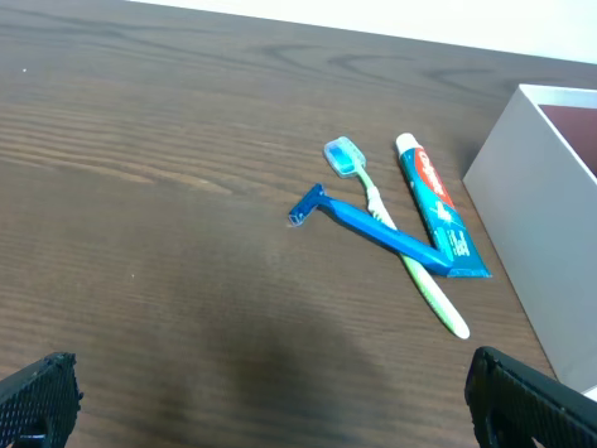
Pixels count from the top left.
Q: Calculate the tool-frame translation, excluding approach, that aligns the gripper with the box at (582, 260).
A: right 6.8 inches, down 1.6 inches
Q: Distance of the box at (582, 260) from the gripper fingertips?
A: 8.5 inches
